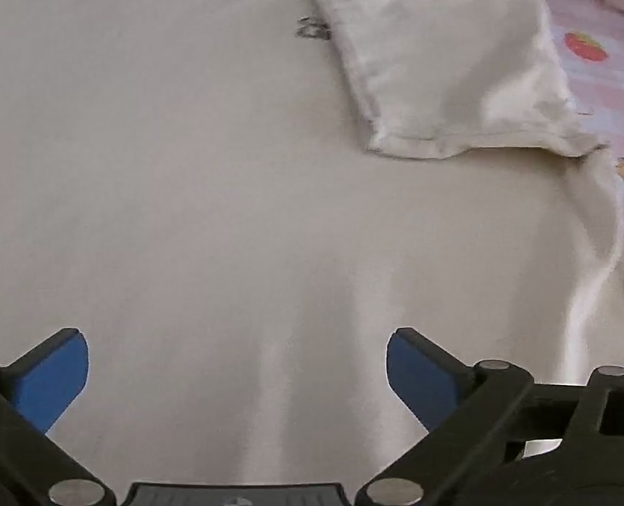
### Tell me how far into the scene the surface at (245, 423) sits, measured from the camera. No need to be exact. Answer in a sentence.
As far as I can tell, the surface at (245, 423) is 7 inches from the camera.

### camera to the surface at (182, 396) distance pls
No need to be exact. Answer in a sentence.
The distance from the camera to the surface at (182, 396) is 7 inches.

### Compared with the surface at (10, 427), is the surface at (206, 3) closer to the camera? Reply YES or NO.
NO.

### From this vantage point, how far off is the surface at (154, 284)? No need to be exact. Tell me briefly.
The surface at (154, 284) sits 8 inches from the camera.

